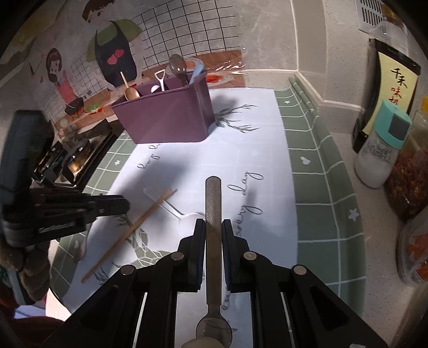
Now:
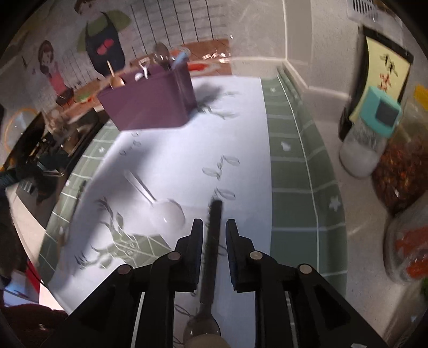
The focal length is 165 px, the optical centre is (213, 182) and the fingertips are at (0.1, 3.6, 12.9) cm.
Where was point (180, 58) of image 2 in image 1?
[199, 71]
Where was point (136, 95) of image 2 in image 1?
[152, 107]
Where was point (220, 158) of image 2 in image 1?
[244, 173]
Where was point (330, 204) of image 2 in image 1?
[349, 216]
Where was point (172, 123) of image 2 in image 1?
[192, 137]
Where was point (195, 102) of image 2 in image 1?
[213, 116]
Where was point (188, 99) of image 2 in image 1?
[207, 113]
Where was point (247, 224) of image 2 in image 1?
[273, 237]
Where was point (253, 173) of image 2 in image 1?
[277, 188]
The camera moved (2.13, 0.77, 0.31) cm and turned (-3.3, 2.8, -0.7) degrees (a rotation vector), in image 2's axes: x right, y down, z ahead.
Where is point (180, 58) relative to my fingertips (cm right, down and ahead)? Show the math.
In image 1: (199, 71)
Lens distortion: too large to triangulate
Depth by eye ≈ 21.4 cm
Right of the camera ≈ -5.4 cm
Down from the camera ≈ -20.6 cm
Offset = (right, down, depth) − fingertips = (-5.4, -20.6, 21.4) − (0.1, 3.6, 12.9) = (-5.5, -24.2, 8.5) cm
Would closing now pinch that exact spot? no
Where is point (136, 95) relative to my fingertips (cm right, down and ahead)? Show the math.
In image 1: (152, 107)
Lens distortion: too large to triangulate
Depth by eye ≈ 22.6 cm
Right of the camera ≈ -12.9 cm
Down from the camera ≈ -14.4 cm
Offset = (right, down, depth) − fingertips = (-12.9, -14.4, 22.6) − (0.1, 3.6, 12.9) = (-13.0, -18.0, 9.7) cm
Would closing now pinch that exact spot? no
